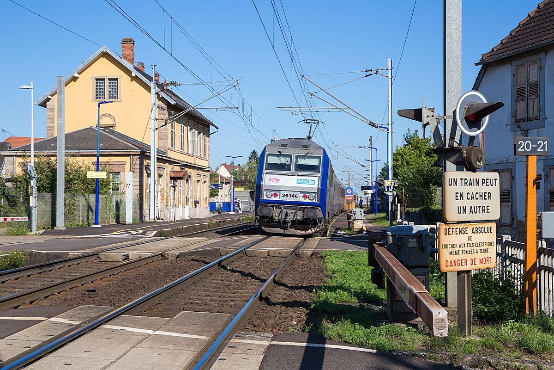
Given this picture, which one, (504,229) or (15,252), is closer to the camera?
(15,252)

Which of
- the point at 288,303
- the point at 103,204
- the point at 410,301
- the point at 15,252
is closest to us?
the point at 410,301

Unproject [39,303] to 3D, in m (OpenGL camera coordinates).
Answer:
(-3.61, -1.80, -7.91)

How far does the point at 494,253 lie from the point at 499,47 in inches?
546

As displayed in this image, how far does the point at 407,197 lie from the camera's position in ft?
115

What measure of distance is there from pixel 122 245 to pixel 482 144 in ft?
41.2

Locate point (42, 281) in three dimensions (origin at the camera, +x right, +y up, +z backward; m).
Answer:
(-4.49, -1.85, -9.99)

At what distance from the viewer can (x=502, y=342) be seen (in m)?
5.61

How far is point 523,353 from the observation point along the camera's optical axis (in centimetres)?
533

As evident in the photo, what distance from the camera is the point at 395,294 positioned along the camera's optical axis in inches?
258

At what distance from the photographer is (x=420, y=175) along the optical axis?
36188mm

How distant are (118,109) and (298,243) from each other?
26674 millimetres

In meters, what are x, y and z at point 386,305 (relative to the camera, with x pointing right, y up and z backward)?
(1.51, -1.65, -7.17)

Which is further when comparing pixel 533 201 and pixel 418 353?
pixel 533 201

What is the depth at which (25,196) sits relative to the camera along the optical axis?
25375 mm

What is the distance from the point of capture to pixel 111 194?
3150 cm

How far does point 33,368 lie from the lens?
454 cm

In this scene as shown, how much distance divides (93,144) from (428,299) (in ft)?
109

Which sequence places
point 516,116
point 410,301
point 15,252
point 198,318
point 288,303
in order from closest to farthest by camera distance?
point 410,301
point 198,318
point 288,303
point 15,252
point 516,116

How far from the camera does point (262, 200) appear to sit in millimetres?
19875

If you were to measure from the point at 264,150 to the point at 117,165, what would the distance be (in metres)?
16.9

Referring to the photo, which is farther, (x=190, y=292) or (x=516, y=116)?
(x=516, y=116)

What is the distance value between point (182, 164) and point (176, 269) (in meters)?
30.5
